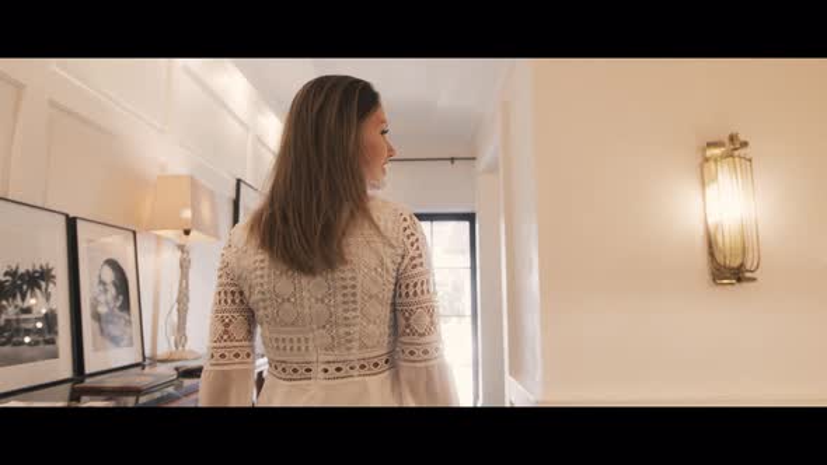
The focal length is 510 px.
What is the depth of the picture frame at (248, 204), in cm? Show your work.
Endpoints: (238, 178), (234, 225)
Real span ≈ 30.8 cm
Span in pixels = sqrt((238 - 234)^2 + (225 - 178)^2) = 47 px
Depth = focal length * real span / span in pixels = 510 * 30.8 / 47 = 334.2 cm
